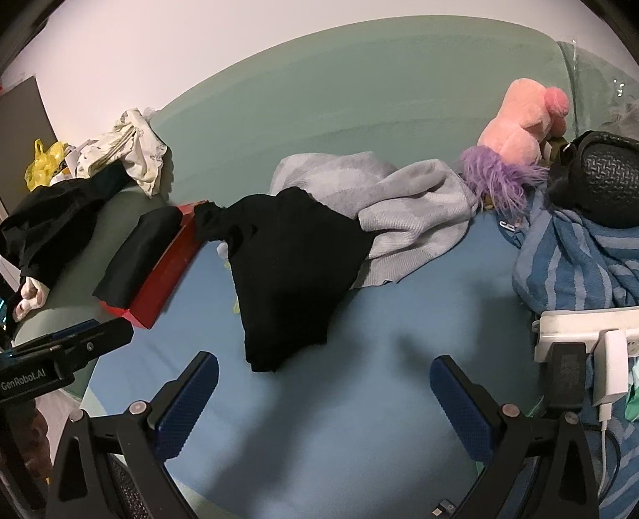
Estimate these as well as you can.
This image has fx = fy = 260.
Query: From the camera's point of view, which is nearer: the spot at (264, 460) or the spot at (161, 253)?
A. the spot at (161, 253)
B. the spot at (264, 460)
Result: B
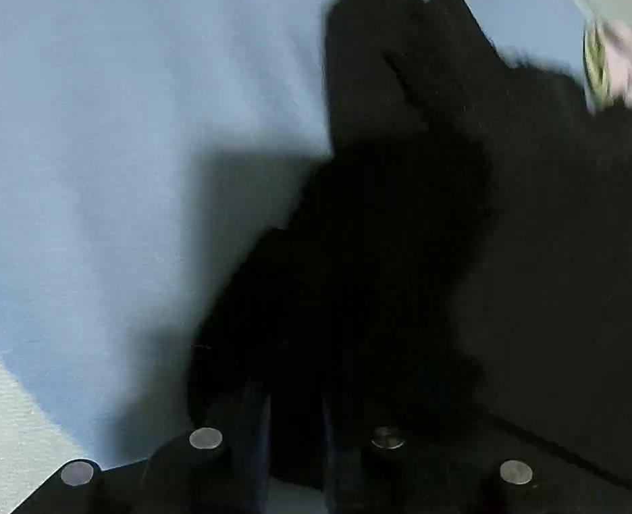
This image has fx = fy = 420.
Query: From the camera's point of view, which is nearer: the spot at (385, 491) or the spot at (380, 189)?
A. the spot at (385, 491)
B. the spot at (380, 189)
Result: A
